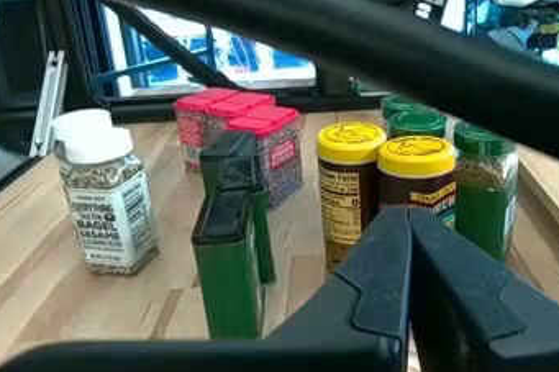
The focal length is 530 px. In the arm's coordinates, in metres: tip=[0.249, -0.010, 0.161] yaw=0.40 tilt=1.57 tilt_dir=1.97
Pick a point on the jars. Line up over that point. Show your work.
Jars: at (351, 176)
Where the gripper would land: below the picture
Error right in the picture: about -0.013 m
Error up in the picture: about 0.226 m
Picture right, in the arm's axes = (cos(yaw), sin(yaw)) = (cos(0.40), sin(0.40)) = (0.921, 0.389)
Picture up, in the arm's axes = (-sin(yaw), cos(yaw)) = (-0.389, 0.921)
Move = error right * picture right + error up * picture up = -0.013 * (0.921, 0.389) + 0.226 * (-0.389, 0.921) = (-0.100, 0.203) m
Goal = tip + move = (0.249, -0.010) + (-0.100, 0.203) = (0.149, 0.193) m
Length of the move = sqrt((-0.100)^2 + 0.203^2) = 0.226 m
Already lined up (within 0.02 m)? 0.226 >= 0.02, so no
